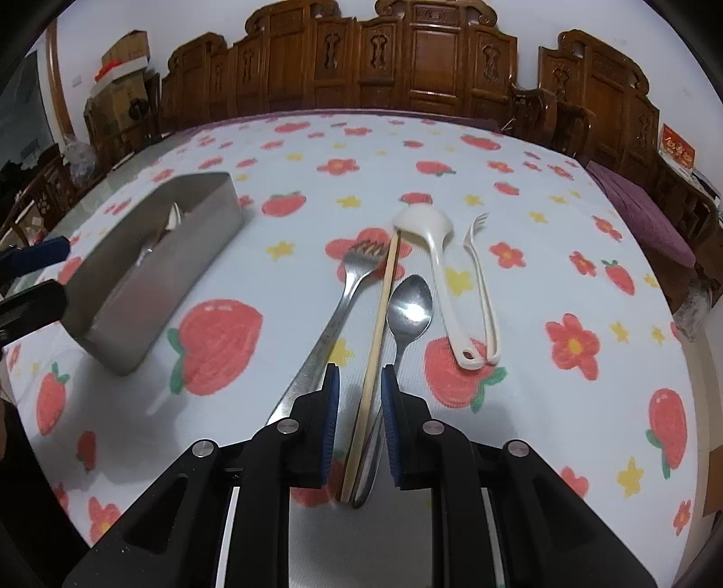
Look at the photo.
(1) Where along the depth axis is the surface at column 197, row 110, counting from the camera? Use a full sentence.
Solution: Seen from the camera, the surface at column 197, row 110 lies at a depth of 1.174 m.
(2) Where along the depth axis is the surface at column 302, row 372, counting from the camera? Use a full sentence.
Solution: Seen from the camera, the surface at column 302, row 372 lies at a depth of 0.161 m.
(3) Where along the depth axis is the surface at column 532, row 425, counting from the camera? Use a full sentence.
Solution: Seen from the camera, the surface at column 532, row 425 lies at a depth of 0.131 m.
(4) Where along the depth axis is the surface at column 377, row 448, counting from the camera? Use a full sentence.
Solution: Seen from the camera, the surface at column 377, row 448 lies at a depth of 0.132 m.
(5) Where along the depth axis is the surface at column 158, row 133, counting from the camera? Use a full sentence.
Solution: Seen from the camera, the surface at column 158, row 133 lies at a depth of 1.290 m.
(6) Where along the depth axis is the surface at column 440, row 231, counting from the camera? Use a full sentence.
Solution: Seen from the camera, the surface at column 440, row 231 lies at a depth of 0.213 m.
